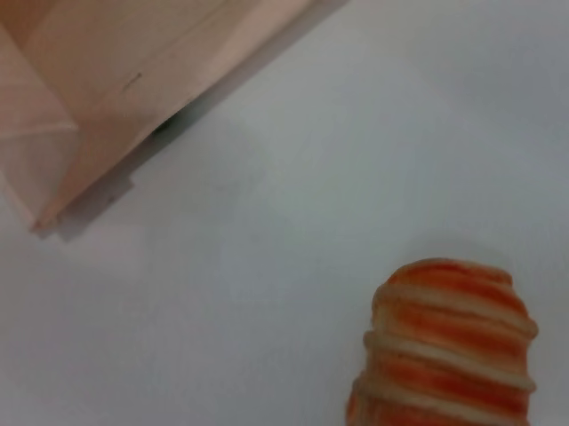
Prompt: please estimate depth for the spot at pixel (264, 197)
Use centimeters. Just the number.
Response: 25.6

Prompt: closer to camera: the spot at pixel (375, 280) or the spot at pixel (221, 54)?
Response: spot at pixel (375, 280)

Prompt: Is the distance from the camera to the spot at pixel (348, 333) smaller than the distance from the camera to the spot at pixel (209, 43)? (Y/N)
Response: Y.

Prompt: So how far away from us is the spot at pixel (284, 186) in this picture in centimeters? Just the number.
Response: 25.7

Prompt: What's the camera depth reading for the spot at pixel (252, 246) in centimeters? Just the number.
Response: 24.9

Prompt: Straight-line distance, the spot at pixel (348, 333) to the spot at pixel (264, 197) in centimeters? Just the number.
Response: 7.4

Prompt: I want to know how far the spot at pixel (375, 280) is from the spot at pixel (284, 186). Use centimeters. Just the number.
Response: 6.1

